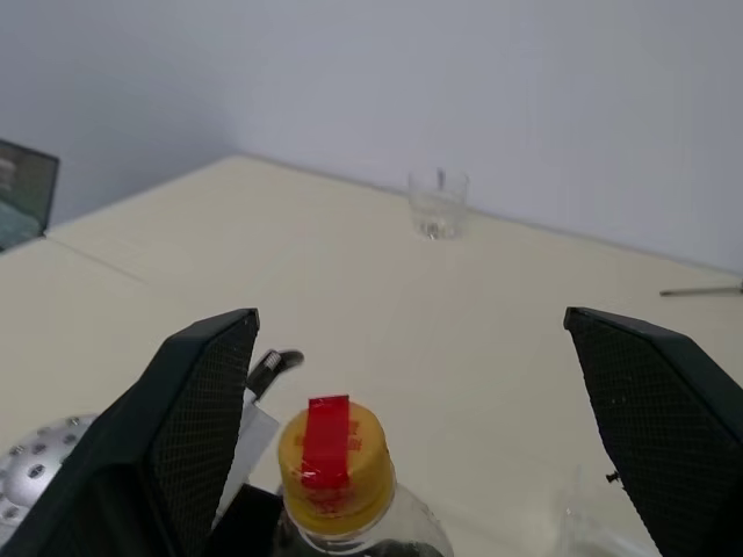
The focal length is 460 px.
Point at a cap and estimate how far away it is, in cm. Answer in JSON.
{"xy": [338, 456], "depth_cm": 10.9}
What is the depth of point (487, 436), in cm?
38.2
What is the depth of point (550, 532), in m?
0.317
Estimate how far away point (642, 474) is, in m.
0.077
